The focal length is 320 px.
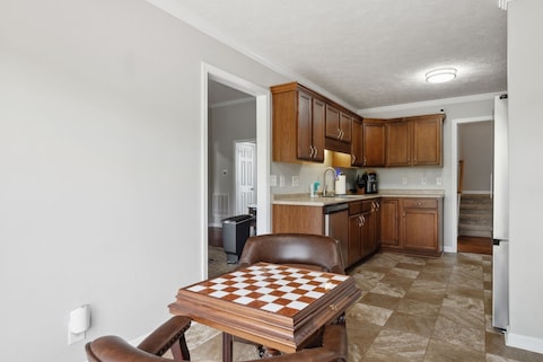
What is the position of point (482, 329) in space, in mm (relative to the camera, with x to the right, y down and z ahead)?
(1661, 1170, 2369)

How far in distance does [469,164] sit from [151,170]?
892 centimetres

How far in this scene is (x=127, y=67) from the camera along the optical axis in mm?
2232

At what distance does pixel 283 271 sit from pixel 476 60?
3.46 m

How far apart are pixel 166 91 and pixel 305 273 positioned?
1.80 m

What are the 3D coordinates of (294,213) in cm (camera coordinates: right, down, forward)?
(27, 37, 358)

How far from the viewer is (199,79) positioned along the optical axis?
2755 millimetres

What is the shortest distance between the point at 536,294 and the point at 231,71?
3.04 meters

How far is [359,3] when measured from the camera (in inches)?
96.1

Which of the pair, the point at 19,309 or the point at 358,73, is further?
the point at 358,73

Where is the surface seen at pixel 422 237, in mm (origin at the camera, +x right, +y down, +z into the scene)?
(2358, 877, 4772)

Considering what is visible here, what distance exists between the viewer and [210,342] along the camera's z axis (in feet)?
7.72

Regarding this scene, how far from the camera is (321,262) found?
1691mm

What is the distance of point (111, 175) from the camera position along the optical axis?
2.12m

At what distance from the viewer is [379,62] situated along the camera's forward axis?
3609 millimetres

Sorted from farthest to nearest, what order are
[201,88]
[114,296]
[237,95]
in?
1. [237,95]
2. [201,88]
3. [114,296]

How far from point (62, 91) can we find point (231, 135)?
4371 millimetres

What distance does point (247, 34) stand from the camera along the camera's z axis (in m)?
3.00

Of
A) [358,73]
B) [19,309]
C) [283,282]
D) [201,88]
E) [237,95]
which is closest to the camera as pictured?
[283,282]

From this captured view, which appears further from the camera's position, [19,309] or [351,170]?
[351,170]

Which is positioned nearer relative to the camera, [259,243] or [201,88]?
[259,243]

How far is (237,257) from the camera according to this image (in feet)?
14.7

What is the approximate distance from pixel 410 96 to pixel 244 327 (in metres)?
4.95
